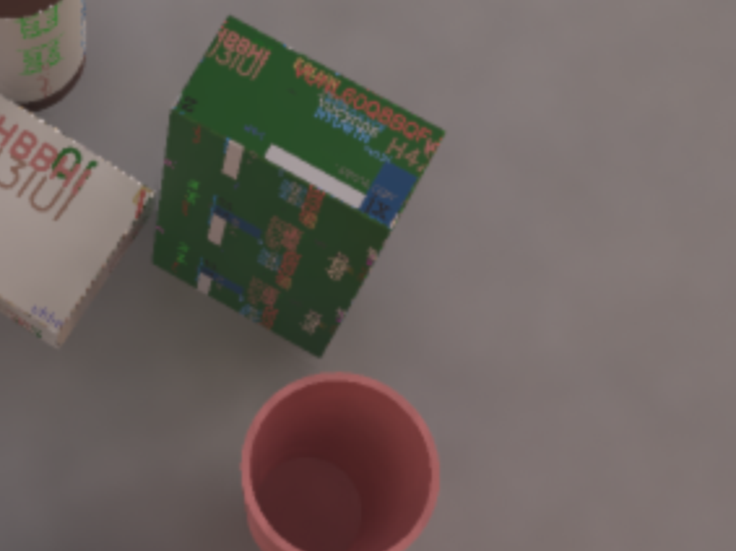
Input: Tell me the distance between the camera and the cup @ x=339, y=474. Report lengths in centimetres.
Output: 80.0
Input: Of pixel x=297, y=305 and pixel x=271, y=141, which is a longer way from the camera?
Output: pixel x=297, y=305
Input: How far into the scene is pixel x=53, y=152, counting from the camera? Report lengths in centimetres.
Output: 79.1
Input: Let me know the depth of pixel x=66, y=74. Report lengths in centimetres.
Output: 80.3
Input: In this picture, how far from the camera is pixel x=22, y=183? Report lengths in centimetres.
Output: 78.6
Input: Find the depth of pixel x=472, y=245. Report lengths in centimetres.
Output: 83.7
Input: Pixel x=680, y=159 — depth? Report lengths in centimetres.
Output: 86.0
